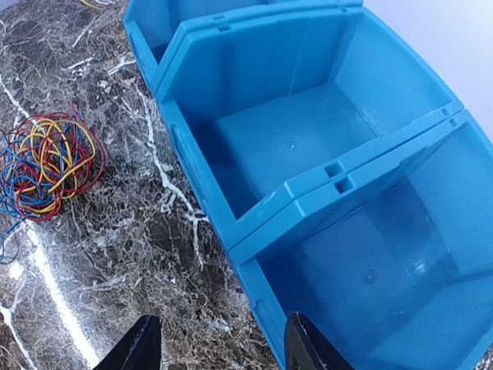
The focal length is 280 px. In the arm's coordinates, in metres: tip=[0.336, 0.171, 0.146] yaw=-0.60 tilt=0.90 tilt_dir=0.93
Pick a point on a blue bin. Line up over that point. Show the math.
Blue bin: at (380, 254)
Spot straight below the gripper: (215, 319)
Gap right in the picture ~ 0.158 m
Gap up in the picture ~ 0.049 m
Picture right, in the arm's axes = (cos(yaw), sin(yaw)) = (cos(-0.60), sin(-0.60)) = (0.825, -0.565)
Picture up, in the arm's axes = (-sin(yaw), cos(yaw)) = (0.565, 0.825)
Move = gap right * picture right + gap up * picture up = 0.158 * (0.825, -0.565) + 0.049 * (0.565, 0.825) = (0.158, -0.049) m
New position = tip + move = (0.336, 0.171) + (0.158, -0.049) = (0.494, 0.122) m
Length of the move = sqrt(0.158**2 + (-0.049)**2) = 0.165 m
Already lined up (within 0.02 m)? 0.165 >= 0.02, so no
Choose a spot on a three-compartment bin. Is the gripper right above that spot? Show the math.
Three-compartment bin: at (276, 104)
Spot straight below the gripper: (215, 319)
Gap right in the picture ~ 0.068 m
Gap up in the picture ~ 0.222 m
Picture right, in the arm's axes = (cos(yaw), sin(yaw)) = (cos(-0.60), sin(-0.60)) = (0.825, -0.565)
Picture up, in the arm's axes = (-sin(yaw), cos(yaw)) = (0.565, 0.825)
Move = gap right * picture right + gap up * picture up = 0.068 * (0.825, -0.565) + 0.222 * (0.565, 0.825) = (0.182, 0.145) m
New position = tip + move = (0.336, 0.171) + (0.182, 0.145) = (0.518, 0.316) m
Length of the move = sqrt(0.182**2 + 0.145**2) = 0.233 m
Lined up (within 0.02 m)? 0.233 >= 0.02, so no
